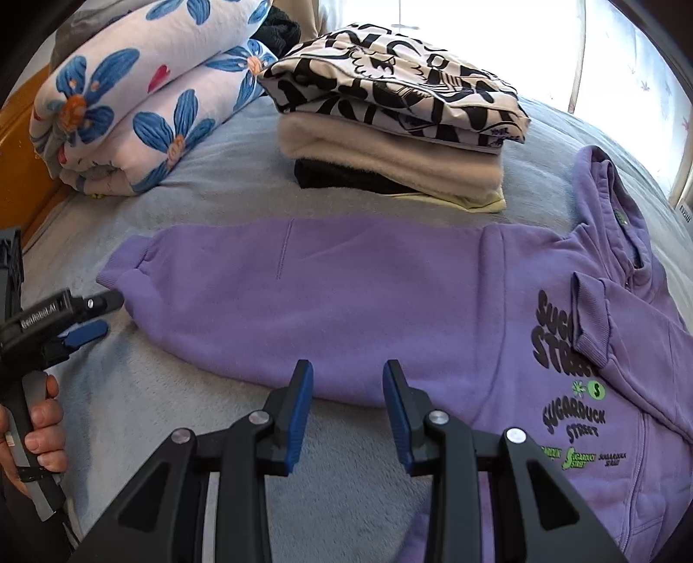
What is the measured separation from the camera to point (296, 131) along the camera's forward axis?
0.839ft

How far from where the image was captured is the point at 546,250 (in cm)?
22.3

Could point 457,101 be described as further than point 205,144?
No

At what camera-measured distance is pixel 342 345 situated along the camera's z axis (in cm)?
18.1

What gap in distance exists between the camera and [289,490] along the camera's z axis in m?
0.13

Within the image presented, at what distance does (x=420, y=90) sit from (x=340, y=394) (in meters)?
0.27

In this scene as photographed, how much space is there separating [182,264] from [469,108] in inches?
12.70

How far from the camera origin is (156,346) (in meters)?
0.19

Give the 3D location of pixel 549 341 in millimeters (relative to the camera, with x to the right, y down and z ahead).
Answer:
(169, 36, 173)

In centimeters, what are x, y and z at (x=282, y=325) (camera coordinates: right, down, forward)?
(-4.8, 2.0, 19.2)

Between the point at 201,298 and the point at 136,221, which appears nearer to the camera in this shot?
the point at 201,298

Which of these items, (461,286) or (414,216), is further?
(414,216)

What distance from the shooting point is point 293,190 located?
0.30 m

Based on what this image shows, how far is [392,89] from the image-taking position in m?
0.19

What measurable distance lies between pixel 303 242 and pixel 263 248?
4.0 cm

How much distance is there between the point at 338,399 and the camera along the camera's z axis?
16.3 centimetres

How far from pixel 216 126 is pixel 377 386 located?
617 mm

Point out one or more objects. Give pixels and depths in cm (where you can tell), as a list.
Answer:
- grey bed cover [182, 390]: 16.8 cm
- purple hoodie [347, 295]: 20.7 cm
- rolled floral quilt [130, 108]
